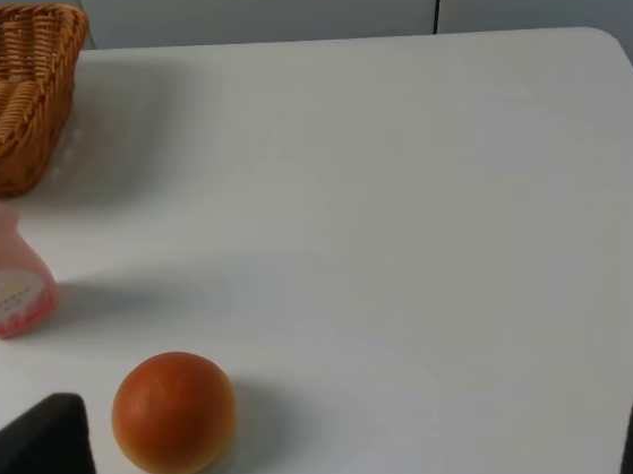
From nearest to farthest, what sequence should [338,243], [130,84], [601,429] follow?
[601,429]
[338,243]
[130,84]

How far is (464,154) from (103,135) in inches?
11.20

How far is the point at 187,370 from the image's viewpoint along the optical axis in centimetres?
34.5

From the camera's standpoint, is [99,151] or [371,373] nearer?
[371,373]

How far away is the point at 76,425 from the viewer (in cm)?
12.0

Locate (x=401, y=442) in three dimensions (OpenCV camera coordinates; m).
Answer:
(0.046, 0.112, 0.375)

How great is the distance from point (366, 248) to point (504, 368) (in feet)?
0.401

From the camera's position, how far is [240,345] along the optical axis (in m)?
0.420

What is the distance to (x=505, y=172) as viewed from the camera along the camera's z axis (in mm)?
517

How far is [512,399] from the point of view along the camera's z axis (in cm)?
39.1

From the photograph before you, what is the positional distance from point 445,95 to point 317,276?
0.724 ft

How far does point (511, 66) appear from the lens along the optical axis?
0.605 metres

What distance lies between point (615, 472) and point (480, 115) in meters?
0.301

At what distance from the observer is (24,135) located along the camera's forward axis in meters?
0.472

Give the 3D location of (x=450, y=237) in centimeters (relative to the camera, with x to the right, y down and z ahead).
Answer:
(9.3, 0.0, 47.5)

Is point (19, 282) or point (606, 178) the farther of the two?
point (606, 178)

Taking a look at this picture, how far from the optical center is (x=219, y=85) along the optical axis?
1.949 ft

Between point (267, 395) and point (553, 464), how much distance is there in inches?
6.26

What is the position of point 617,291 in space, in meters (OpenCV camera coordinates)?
(0.193, 0.035, 0.441)

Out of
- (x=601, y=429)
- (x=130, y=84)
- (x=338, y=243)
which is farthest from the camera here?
(x=130, y=84)

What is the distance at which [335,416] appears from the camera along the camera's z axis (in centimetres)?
38.7

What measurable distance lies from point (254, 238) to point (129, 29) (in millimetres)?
381
